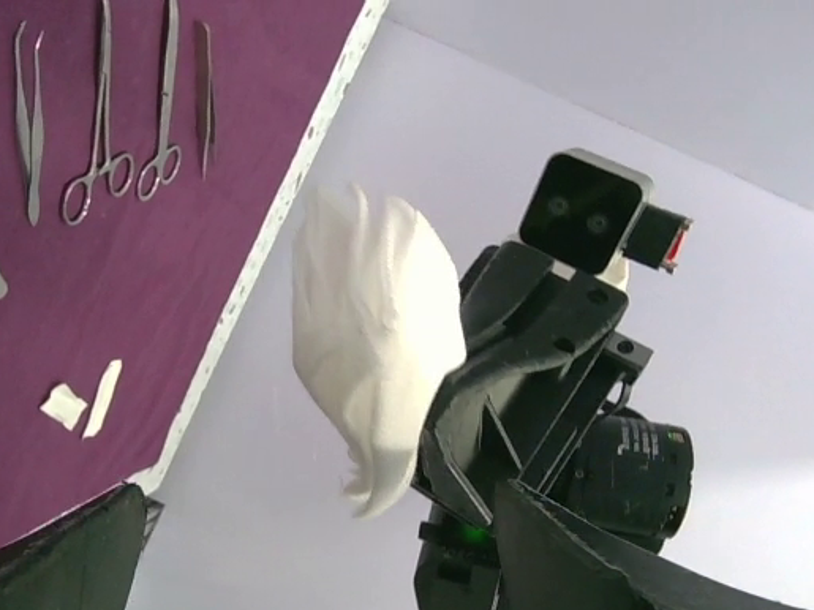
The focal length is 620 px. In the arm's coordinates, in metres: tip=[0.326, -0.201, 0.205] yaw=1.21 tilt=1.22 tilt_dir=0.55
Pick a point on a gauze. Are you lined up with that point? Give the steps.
Gauze: pixel (375, 340)
Going straight down, the gripper lands: left of the image
Offset right in the image ≈ 0.032 m
Offset up in the image ≈ 0.027 m
Image right, in the arm's axes = (cos(yaw), sin(yaw)) = (cos(1.21), sin(1.21)) = (0.353, 0.936)
Image up, in the arm's axes = (-sin(yaw), cos(yaw)) = (-0.936, 0.353)
Move = offset right * image right + offset up * image up = 0.032 * (0.353, 0.936) + 0.027 * (-0.936, 0.353) = (-0.014, 0.039) m
Target = tip + move = (0.326, -0.201) + (-0.014, 0.039) = (0.312, -0.162) m
Length of the move = sqrt((-0.014)^2 + 0.039^2) = 0.041 m
Lined up (within 0.02 m)? 0.041 >= 0.02, so no
